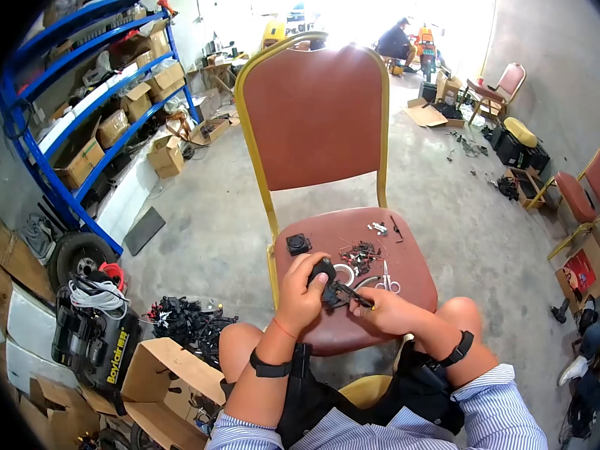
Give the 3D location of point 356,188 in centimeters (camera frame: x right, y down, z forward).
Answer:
(33.5, -22.2, 133.9)

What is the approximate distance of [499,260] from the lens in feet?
3.028

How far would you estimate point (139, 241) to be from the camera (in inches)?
50.87

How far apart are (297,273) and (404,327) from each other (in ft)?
0.651

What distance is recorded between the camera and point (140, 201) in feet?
4.701

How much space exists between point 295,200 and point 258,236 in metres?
0.287

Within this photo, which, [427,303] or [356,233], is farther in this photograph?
[356,233]

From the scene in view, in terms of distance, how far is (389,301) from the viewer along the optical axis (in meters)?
0.349

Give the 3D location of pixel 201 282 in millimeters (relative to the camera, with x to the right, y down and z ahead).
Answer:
(-500, 284, 1067)

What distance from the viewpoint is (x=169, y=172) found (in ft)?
5.159

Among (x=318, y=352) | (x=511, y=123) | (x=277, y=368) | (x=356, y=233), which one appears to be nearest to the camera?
(x=277, y=368)

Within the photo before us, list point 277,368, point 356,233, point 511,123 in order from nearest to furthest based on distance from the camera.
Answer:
1. point 277,368
2. point 356,233
3. point 511,123

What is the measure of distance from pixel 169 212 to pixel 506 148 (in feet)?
8.940

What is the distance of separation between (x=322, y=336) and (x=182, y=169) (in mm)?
1673

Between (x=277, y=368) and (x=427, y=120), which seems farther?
(x=427, y=120)

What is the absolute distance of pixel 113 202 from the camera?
1213 mm

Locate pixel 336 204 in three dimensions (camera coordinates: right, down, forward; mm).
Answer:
(195, -111, 1231)

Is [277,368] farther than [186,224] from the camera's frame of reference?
No

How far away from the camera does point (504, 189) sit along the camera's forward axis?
1.192 metres

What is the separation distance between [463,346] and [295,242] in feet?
1.484

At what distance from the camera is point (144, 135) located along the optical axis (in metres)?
1.512

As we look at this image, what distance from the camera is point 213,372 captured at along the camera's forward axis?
0.613 m

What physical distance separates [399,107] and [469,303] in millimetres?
2077
